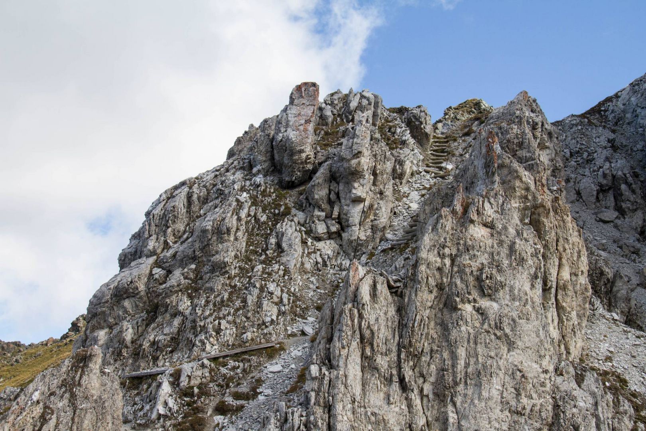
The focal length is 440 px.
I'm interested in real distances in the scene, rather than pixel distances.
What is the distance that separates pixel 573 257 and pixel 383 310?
589 inches

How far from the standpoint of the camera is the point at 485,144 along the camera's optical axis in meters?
37.0

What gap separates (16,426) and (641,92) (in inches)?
3162

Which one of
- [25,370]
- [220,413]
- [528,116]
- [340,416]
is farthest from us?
[25,370]

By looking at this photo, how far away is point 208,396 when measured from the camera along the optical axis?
31.6 metres

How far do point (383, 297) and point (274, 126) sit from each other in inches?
1315

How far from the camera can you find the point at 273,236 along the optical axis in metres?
44.3

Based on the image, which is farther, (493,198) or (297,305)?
(297,305)

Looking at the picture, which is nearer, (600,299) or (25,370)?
(600,299)

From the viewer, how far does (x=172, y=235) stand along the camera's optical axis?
4778cm

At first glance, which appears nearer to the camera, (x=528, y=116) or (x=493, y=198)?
(x=493, y=198)

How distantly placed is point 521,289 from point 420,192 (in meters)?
26.7

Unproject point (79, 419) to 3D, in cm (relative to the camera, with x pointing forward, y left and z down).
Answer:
(2553, 1413, 1184)

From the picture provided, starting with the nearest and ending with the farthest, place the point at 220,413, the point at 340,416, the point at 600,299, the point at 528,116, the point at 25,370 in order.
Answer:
the point at 340,416 → the point at 220,413 → the point at 600,299 → the point at 528,116 → the point at 25,370

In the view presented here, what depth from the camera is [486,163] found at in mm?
35125

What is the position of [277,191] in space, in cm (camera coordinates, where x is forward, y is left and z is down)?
(4953, 514, -272)

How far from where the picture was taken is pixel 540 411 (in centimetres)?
2333

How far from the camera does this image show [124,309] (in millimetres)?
42062

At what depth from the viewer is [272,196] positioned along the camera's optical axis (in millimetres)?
48844

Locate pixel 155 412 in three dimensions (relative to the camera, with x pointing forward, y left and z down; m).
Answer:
(30.38, 11.55, 13.59)

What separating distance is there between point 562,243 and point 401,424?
1757 cm

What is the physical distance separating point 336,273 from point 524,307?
65.2 ft

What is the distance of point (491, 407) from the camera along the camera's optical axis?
23078mm
